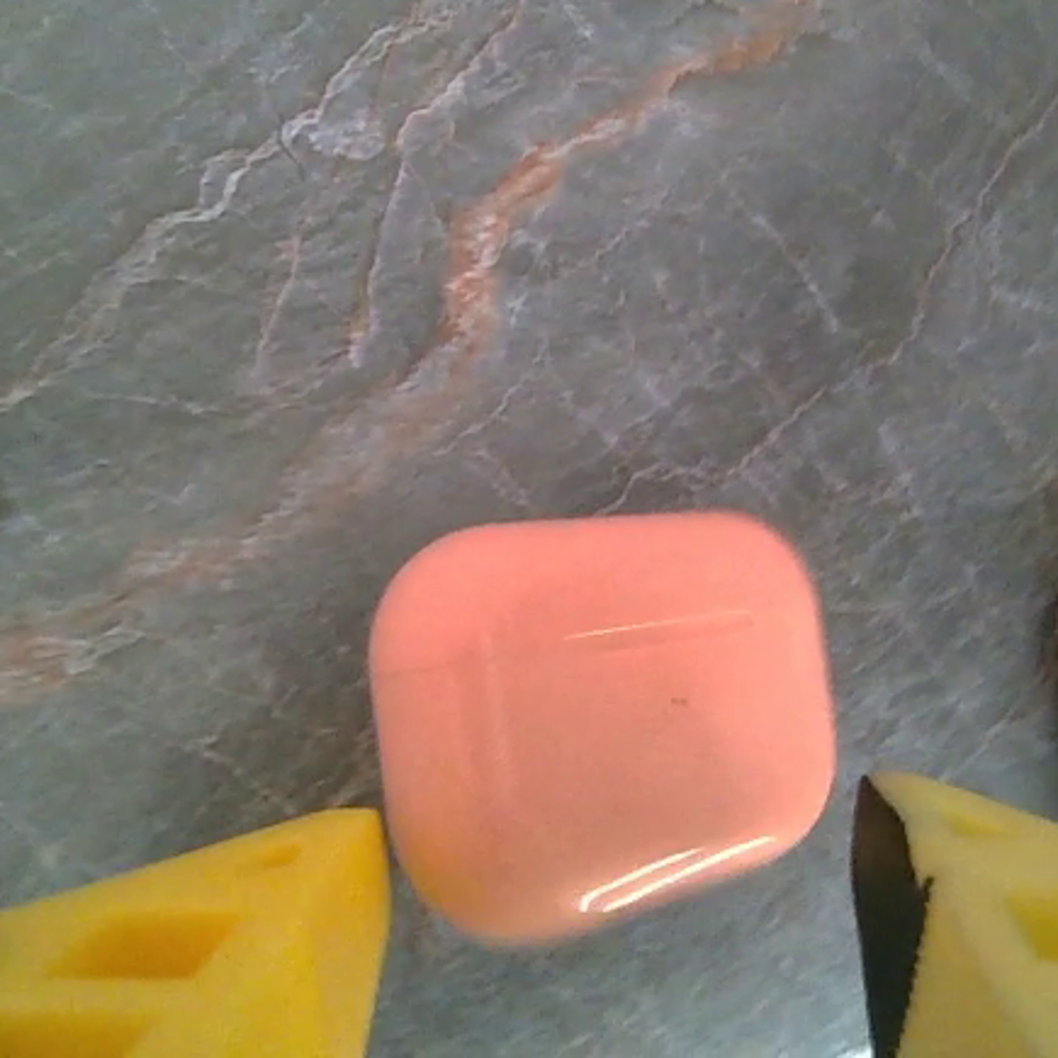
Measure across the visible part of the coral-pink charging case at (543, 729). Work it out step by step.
Physical size ≈ 5.4 cm
Endpoints: (379, 749), (831, 696)
Size in the image = √((831 − 379)² + (749 − 696)²) = 455 px
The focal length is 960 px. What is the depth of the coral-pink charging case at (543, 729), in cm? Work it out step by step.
Depth = focal length × physical size / size in the image = 960 × 5.4 / 455 = 11.4 cm
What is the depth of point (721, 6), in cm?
15.1
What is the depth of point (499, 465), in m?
0.13
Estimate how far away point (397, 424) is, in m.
0.13
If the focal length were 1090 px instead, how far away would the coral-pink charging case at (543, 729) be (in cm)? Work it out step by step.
Depth = focal length × physical size / size in the image = 1090 × 5.4 / 455 = 12.9 cm
